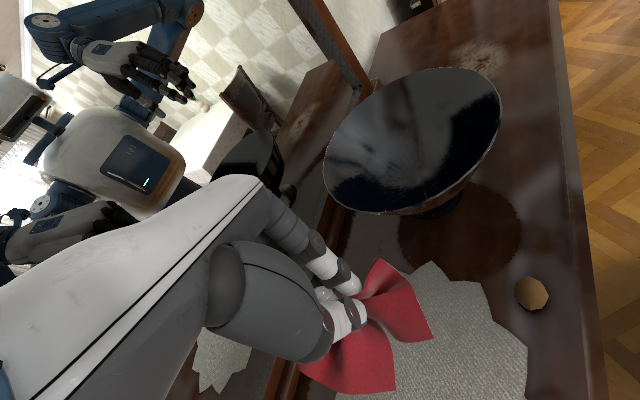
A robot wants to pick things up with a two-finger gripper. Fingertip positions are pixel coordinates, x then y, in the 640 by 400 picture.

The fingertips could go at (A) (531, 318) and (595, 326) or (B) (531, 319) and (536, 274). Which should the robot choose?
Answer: B

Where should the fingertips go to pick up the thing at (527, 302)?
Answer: [[504, 293], [559, 297]]

